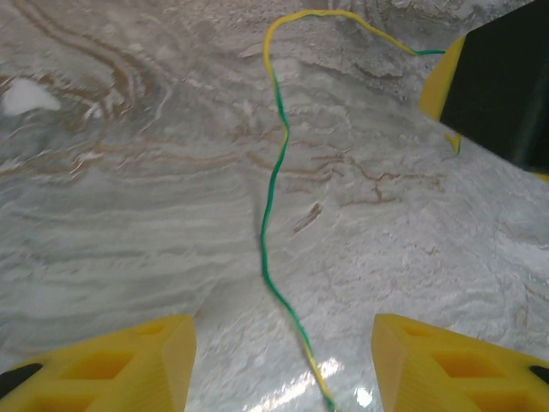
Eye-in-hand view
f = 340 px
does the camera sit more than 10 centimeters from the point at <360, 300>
yep
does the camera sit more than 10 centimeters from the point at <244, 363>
yep
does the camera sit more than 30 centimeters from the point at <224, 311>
nope
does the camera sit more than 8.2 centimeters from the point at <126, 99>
yep
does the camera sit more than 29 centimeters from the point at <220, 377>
nope
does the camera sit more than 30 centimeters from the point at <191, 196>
nope
